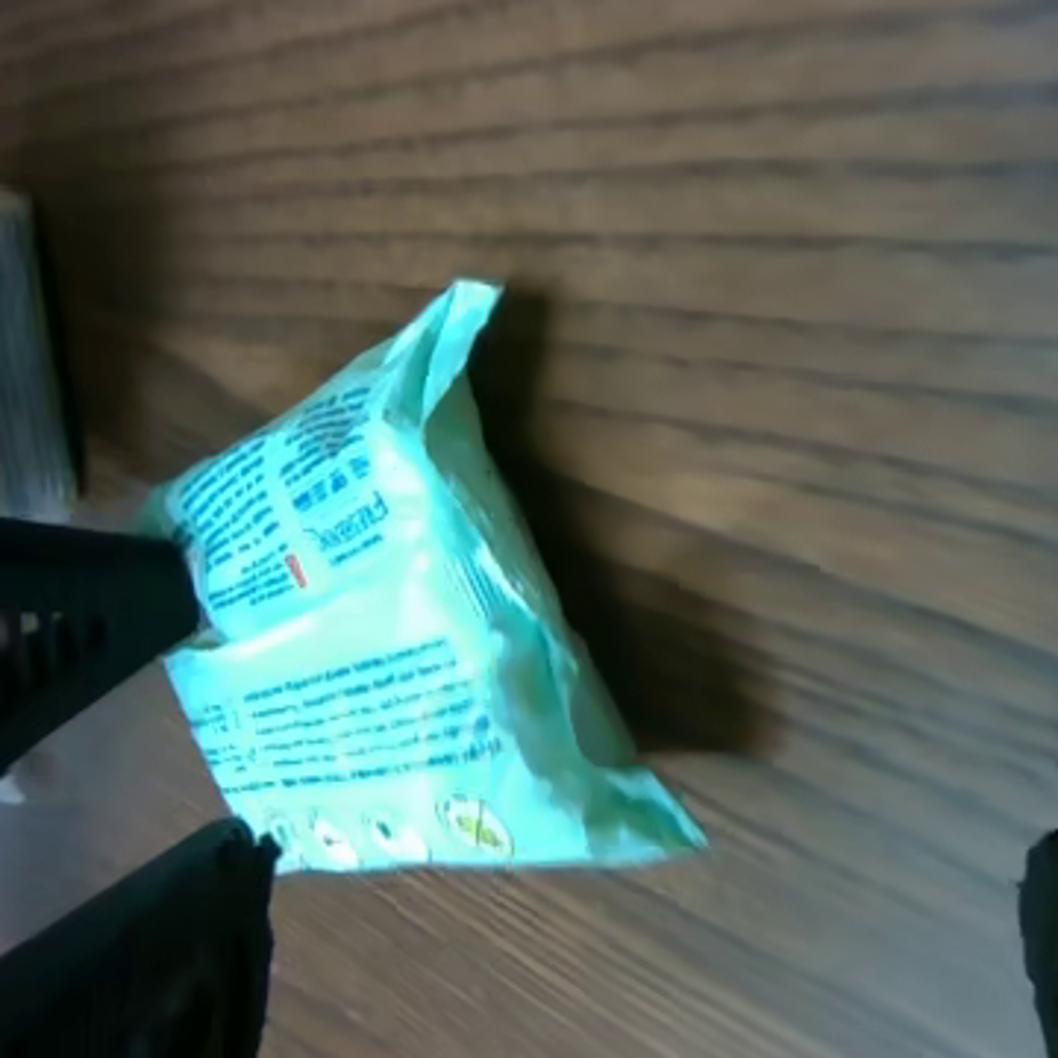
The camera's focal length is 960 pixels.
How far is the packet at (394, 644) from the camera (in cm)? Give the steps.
True size ≈ 7.1 cm
Edge pixels: (304, 400), (477, 868)
Apparent size = √((477 − 304)² + (868 − 400)²) = 499 px
Depth = focal length × true size / apparent size = 960 × 7.1 / 499 = 13.7 cm
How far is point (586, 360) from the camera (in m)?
0.128
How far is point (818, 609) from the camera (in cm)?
11.9
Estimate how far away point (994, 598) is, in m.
0.106
